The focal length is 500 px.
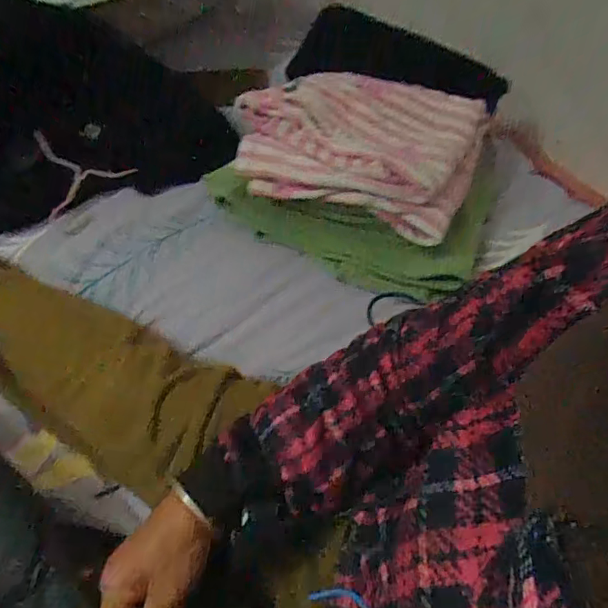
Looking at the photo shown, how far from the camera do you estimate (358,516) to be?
1.366 ft

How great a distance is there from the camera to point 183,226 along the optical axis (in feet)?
2.312

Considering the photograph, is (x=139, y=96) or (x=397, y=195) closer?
(x=397, y=195)

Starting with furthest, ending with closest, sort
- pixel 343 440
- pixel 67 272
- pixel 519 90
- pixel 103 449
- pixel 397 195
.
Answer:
pixel 519 90 > pixel 67 272 > pixel 397 195 > pixel 103 449 > pixel 343 440

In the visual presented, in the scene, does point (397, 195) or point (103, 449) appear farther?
point (397, 195)

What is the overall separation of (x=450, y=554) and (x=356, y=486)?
0.188 meters

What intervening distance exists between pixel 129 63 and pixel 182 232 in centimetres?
34.6

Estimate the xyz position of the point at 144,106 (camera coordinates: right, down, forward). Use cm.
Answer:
(-27.1, -33.7, 84.8)

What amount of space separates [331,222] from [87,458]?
39.9 centimetres

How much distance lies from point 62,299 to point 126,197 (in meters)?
0.183

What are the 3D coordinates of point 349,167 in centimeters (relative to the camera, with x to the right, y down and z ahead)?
(5.5, -16.5, 60.1)

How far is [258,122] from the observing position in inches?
26.25

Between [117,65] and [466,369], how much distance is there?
81.7cm

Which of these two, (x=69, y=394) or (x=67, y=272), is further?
(x=67, y=272)

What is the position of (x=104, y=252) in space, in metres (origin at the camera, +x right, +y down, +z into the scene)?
(-0.271, -0.070, 0.675)

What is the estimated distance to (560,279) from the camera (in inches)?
9.11

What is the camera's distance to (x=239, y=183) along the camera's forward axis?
65.5 cm

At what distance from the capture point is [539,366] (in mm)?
227

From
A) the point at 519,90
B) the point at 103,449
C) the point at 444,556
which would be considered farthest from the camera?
the point at 519,90

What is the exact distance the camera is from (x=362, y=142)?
634 millimetres

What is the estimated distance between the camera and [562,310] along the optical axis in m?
0.227

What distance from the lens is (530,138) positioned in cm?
92.8

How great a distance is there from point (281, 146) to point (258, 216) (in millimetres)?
96
